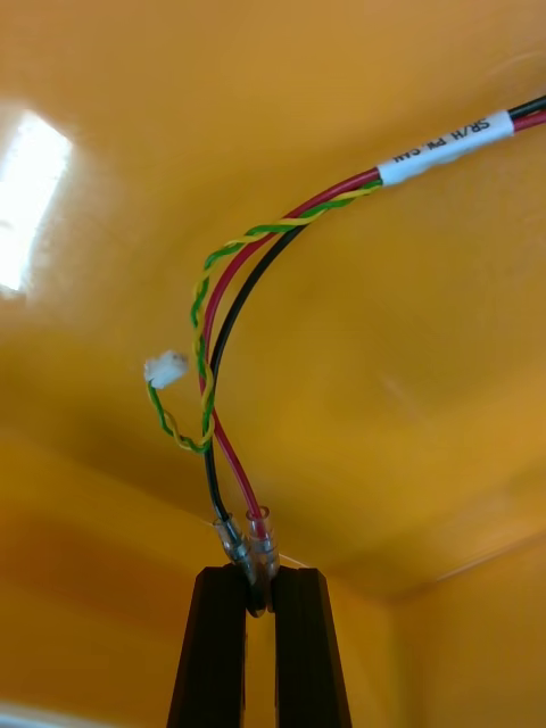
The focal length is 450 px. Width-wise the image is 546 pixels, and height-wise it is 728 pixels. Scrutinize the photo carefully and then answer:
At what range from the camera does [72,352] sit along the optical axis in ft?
0.406

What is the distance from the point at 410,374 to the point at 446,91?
69mm

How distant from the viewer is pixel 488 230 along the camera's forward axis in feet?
0.323

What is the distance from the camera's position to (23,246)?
104 mm

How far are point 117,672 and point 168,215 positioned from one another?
0.411 feet

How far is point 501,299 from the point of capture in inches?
4.30

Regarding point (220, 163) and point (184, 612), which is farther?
point (184, 612)

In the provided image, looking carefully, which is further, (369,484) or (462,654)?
(462,654)

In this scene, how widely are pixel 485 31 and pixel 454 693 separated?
213 millimetres

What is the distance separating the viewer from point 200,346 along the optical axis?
118mm

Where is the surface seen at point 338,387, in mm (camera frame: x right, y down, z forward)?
(21, 7, 129)

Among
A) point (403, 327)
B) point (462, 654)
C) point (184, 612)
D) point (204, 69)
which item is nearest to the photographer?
point (204, 69)

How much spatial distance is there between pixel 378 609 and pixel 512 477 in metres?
0.096

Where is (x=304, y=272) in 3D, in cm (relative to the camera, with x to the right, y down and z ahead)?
(1.0, -2.2, 10.6)

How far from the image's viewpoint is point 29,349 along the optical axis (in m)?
0.124

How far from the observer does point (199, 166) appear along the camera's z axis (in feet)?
0.302

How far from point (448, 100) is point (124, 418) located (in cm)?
11.7

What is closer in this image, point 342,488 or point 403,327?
point 403,327

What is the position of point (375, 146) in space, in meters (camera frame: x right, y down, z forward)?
(0.022, -0.043, 0.089)

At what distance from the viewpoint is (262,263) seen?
0.343 feet

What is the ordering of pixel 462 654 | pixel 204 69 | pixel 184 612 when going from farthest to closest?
pixel 462 654, pixel 184 612, pixel 204 69

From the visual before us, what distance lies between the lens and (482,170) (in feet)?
0.297

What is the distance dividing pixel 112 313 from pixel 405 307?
2.93 inches
